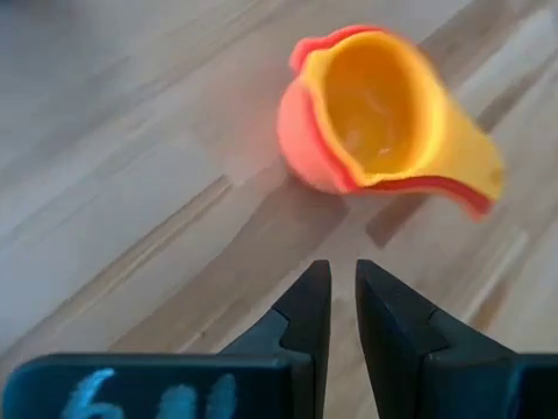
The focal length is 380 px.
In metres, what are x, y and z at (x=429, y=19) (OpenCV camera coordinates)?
(0.111, -0.140, 0.268)

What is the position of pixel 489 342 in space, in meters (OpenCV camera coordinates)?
(0.035, 0.022, 0.059)

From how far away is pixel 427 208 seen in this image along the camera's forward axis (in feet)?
0.838

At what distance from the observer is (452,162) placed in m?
0.191

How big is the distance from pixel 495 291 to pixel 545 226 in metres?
0.079

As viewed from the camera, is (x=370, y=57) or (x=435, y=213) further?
(x=435, y=213)

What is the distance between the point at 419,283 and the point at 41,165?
22.7 centimetres

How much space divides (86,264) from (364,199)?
15.9 centimetres

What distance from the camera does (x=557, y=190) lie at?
30.2 centimetres

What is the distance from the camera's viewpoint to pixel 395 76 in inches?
7.93

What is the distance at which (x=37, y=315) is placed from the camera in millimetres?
180

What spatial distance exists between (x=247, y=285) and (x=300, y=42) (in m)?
0.150

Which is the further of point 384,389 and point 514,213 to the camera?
point 514,213

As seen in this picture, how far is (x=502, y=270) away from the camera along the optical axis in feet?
0.902

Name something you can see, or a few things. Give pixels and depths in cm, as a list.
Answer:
- orange cup [379,111]: 21.5 cm

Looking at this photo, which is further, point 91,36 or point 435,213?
point 435,213

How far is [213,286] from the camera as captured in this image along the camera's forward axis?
20.6 cm

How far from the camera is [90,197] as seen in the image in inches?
7.51
